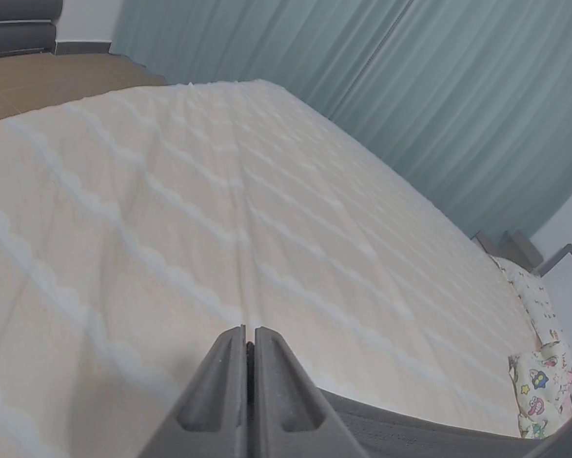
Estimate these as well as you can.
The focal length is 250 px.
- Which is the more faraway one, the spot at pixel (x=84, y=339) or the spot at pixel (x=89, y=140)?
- The spot at pixel (x=89, y=140)
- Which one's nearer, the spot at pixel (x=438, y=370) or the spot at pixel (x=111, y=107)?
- The spot at pixel (x=111, y=107)
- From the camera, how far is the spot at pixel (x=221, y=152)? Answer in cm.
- About 36 cm
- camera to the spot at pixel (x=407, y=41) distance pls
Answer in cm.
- About 107 cm
